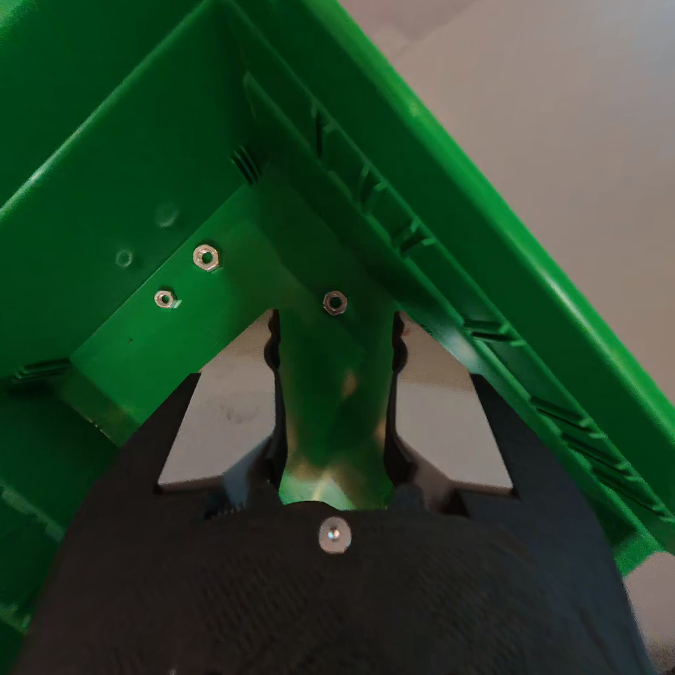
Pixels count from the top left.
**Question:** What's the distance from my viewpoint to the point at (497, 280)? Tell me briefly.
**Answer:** Somewhere near 8.3 centimeters.

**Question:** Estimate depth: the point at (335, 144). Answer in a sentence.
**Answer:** That's 9.4 centimeters.

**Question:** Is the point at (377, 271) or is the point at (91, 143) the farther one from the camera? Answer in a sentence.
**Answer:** The farther one is the point at (377, 271).

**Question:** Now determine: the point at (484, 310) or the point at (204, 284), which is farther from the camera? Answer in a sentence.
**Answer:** The point at (204, 284) is further away.

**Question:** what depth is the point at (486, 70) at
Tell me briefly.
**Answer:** Estimated at 15.9 centimeters.

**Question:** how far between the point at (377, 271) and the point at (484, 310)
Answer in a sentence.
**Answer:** My estimate is 6.8 centimeters.

